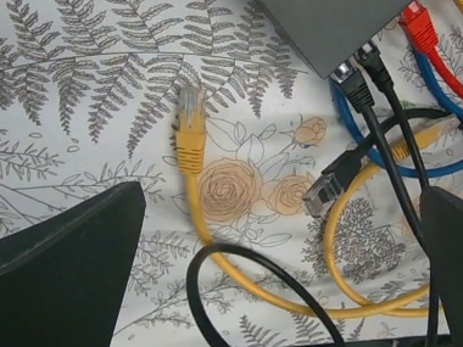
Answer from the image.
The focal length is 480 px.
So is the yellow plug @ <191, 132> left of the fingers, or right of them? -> left
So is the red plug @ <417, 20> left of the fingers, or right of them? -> right
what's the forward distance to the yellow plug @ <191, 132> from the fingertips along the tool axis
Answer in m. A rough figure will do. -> 0.07
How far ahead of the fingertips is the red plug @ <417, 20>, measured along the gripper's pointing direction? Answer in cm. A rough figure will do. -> 11
